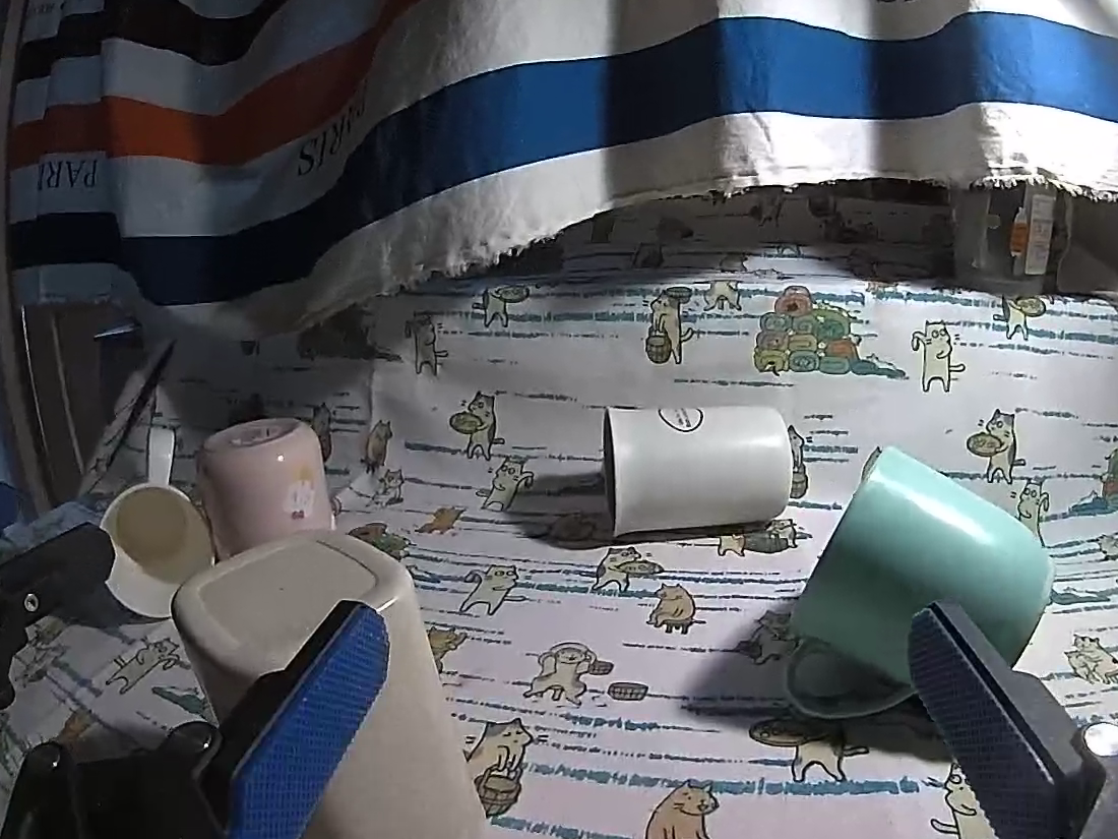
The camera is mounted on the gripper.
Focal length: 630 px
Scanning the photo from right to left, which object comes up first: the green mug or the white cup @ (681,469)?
the green mug
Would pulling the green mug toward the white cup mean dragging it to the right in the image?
no
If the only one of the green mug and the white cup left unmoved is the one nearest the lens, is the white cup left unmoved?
no
